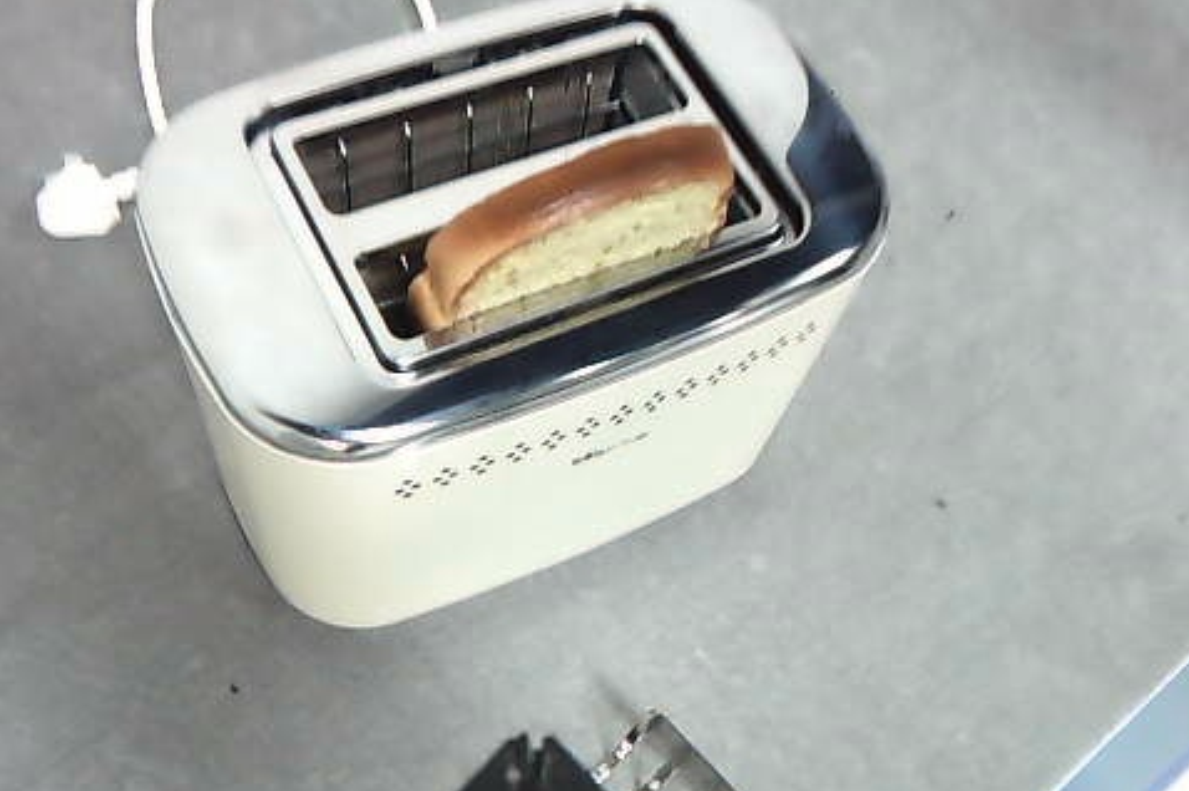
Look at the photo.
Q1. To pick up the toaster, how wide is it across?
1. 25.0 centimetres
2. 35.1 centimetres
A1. 1

